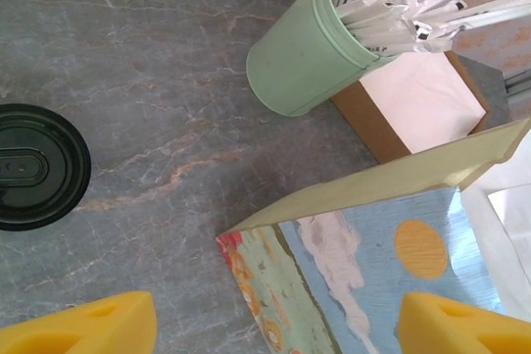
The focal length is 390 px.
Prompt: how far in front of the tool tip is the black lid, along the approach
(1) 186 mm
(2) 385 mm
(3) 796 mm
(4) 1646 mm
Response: (1) 186 mm

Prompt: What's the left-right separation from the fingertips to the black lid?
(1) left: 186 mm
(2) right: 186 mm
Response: (1) left: 186 mm

